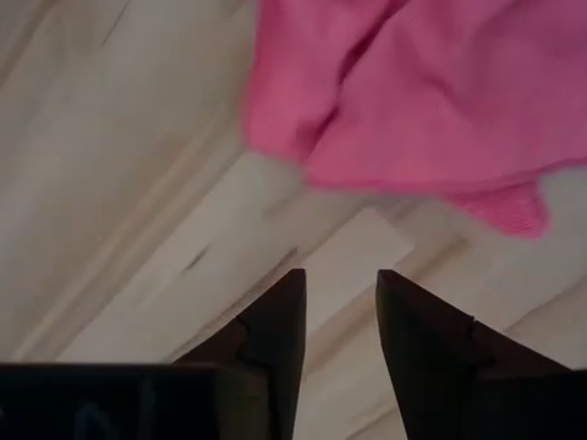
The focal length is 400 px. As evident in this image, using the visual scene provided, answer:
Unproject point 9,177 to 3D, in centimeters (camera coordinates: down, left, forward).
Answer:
(-2.4, 16.3, 23.2)

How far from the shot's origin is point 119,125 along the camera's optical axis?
218 millimetres

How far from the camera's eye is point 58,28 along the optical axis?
0.20 metres

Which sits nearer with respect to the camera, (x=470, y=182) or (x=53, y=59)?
(x=470, y=182)

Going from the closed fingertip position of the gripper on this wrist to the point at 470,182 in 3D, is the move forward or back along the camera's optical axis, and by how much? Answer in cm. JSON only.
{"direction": "forward", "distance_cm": 7.4}

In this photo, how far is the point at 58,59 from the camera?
0.21 m

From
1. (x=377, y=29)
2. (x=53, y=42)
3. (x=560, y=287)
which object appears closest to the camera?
(x=377, y=29)

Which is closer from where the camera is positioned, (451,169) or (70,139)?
(451,169)

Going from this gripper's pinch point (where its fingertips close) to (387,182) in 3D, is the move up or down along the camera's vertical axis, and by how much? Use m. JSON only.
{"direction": "up", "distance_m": 0.038}

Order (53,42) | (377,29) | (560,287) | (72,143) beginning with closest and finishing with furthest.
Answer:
1. (377,29)
2. (53,42)
3. (72,143)
4. (560,287)

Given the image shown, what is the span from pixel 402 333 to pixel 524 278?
0.21 metres

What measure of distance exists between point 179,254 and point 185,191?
0.04m

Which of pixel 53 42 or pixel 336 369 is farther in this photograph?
pixel 336 369

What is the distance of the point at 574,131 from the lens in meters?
0.20

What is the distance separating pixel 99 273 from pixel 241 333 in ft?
0.72

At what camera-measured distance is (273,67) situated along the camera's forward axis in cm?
18.4

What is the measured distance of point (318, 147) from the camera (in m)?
0.20

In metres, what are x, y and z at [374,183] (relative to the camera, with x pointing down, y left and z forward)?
(-0.018, -0.040, 0.193)

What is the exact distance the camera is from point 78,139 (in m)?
0.22

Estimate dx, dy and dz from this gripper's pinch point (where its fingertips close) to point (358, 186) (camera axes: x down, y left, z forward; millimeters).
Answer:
(-37, -18, 87)

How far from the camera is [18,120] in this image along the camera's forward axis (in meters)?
0.22

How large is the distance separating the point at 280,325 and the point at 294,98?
0.452ft

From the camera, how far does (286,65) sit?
7.17 inches

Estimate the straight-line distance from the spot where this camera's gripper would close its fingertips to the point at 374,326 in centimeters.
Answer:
17.1

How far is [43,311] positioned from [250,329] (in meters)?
0.26

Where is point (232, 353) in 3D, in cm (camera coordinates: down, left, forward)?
(2.1, 0.9, 6.2)

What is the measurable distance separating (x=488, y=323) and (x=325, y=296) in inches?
4.47
